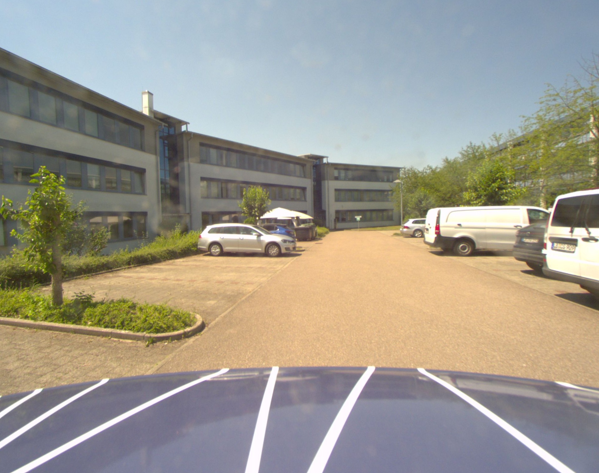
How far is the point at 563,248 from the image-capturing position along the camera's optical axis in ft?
16.6

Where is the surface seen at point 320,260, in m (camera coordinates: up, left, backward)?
(-0.98, -0.79, -11.75)

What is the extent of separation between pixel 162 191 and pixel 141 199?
383 cm

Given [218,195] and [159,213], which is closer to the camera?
[159,213]

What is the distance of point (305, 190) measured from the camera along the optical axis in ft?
129

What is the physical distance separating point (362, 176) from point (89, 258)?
41809mm

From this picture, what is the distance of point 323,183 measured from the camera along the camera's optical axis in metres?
42.8

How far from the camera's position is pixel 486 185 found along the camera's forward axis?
507 inches

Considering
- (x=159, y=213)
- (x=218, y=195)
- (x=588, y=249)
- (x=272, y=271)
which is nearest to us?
(x=588, y=249)

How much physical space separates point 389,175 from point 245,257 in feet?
135

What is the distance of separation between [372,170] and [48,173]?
137 feet

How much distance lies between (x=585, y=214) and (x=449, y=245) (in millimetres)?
6469

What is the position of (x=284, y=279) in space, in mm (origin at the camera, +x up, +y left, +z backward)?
(-1237, 480, -8263)

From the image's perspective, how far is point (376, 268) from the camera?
9637mm

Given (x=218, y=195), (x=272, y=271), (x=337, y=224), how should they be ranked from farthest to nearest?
(x=337, y=224), (x=218, y=195), (x=272, y=271)

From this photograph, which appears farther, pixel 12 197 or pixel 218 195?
pixel 218 195

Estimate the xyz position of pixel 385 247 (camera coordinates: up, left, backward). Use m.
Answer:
(-0.60, -4.66, -16.08)

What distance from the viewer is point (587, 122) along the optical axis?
15.1 metres

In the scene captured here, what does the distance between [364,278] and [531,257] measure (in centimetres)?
388

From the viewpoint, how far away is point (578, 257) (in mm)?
4805

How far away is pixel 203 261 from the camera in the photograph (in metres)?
12.0

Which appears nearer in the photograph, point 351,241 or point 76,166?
point 76,166

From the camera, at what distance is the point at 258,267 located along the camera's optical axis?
10.3 metres
